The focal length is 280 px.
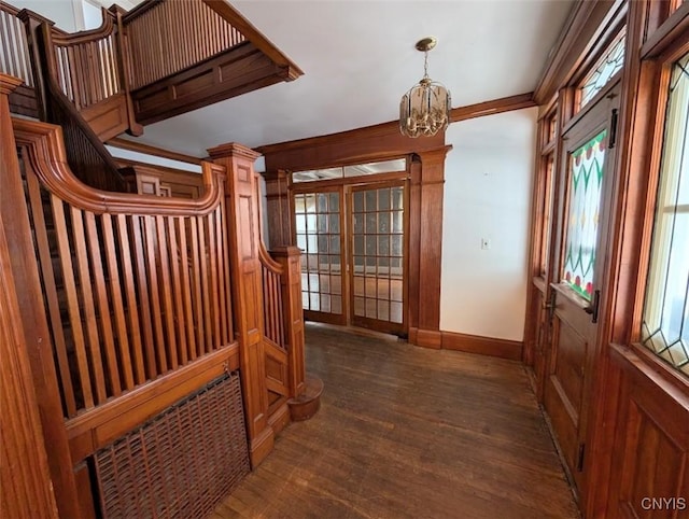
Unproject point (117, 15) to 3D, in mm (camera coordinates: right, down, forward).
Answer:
(-2383, -2564, 2920)

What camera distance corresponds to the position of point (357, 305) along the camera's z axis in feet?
12.6

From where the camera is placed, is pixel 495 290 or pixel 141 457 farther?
pixel 495 290

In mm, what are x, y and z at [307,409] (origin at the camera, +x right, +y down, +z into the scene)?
(-282, 1141, 2109)

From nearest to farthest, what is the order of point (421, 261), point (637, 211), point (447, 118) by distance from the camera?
point (637, 211) < point (447, 118) < point (421, 261)

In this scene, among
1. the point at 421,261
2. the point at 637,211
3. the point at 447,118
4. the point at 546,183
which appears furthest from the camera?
the point at 421,261

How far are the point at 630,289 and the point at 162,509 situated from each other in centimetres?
223

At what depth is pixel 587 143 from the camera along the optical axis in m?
1.59

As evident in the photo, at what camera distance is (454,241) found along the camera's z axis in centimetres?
307

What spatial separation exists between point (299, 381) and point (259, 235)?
1222 mm

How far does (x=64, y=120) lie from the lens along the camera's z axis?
7.40 feet

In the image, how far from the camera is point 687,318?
35.3 inches

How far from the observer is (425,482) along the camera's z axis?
1.57 meters

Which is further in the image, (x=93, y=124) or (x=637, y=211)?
(x=93, y=124)

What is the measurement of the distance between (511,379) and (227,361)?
97.5 inches

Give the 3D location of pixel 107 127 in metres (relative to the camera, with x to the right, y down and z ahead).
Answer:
(-2.49, -1.39, 2.92)

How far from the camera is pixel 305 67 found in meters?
2.09

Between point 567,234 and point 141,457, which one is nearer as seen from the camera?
point 141,457

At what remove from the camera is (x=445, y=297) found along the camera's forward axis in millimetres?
3176

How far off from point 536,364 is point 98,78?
5.07m

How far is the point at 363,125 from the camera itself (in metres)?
3.24

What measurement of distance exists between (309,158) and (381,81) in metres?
1.68

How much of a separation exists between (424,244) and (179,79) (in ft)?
10.0
